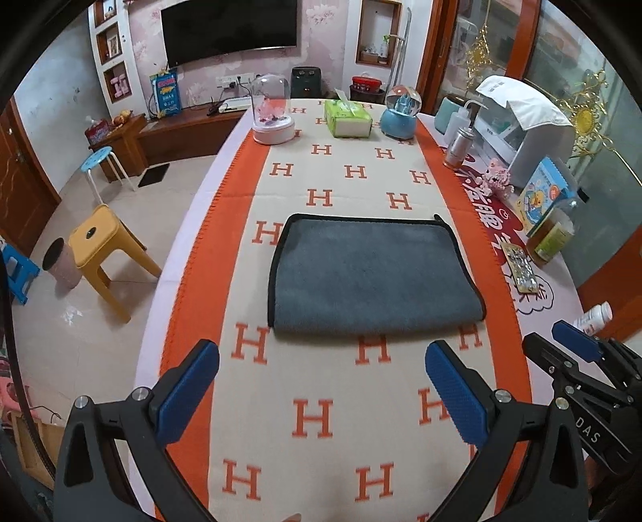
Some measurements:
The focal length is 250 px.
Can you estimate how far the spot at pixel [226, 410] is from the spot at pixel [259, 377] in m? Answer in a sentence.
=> Measured in 3D, the distance from the spot at pixel [259, 377] to the spot at pixel [226, 410] is 0.059 metres.
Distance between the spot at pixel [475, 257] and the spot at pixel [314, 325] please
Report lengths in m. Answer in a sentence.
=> A string stretched from the spot at pixel [475, 257] to the spot at pixel [314, 325] would measure 0.310 metres.
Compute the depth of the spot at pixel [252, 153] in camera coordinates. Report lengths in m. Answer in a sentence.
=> The estimated depth of the spot at pixel [252, 153] from the camera is 0.504 metres.
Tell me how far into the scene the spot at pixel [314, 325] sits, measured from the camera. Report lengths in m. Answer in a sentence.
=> The depth of the spot at pixel [314, 325] is 0.277 metres.
